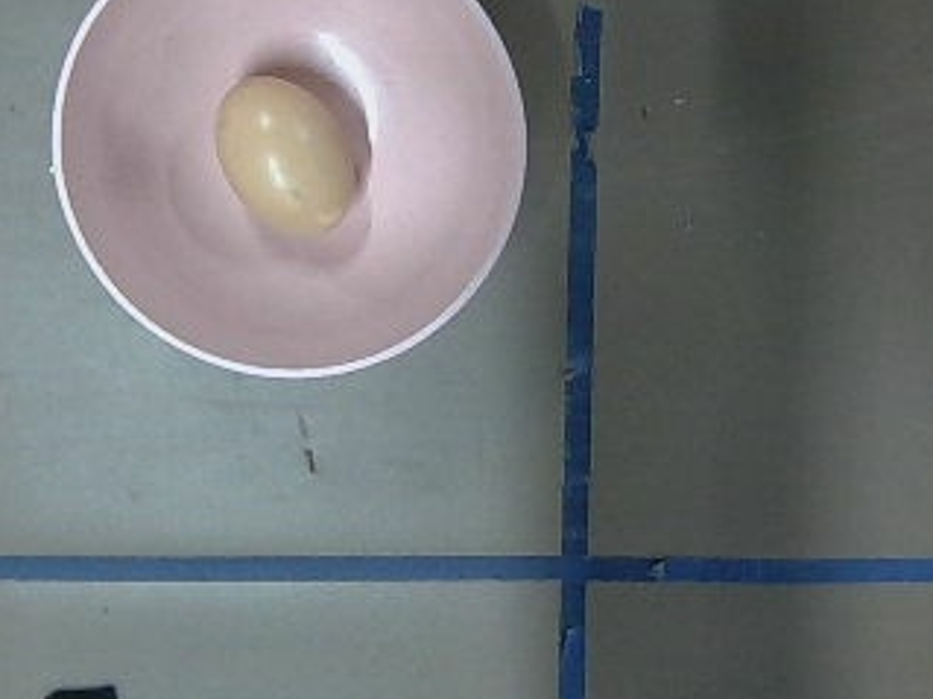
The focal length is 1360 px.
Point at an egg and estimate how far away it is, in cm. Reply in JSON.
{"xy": [285, 156], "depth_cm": 45.6}
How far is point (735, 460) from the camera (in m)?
0.517
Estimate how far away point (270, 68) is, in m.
0.484
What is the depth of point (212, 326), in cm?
45.0
